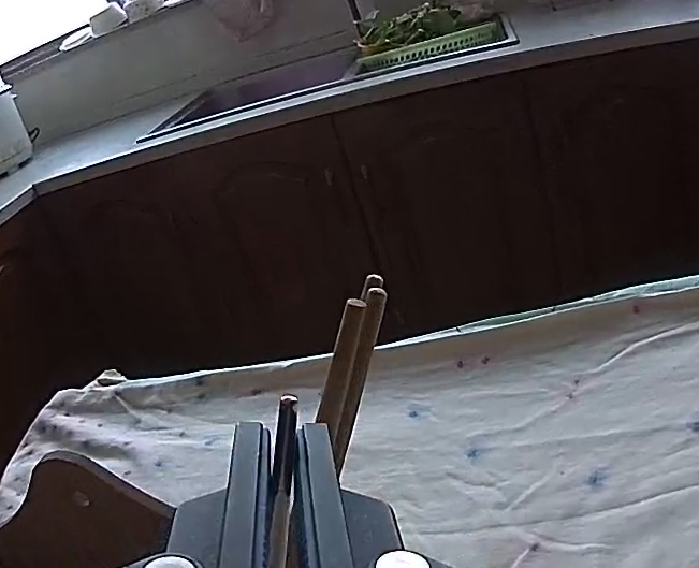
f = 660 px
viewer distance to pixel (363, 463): 0.41 m
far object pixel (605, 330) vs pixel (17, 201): Pixel (17, 201)
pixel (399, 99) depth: 1.14 m
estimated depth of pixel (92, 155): 1.41 m
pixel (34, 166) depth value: 1.54 m
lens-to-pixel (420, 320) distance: 1.38 m
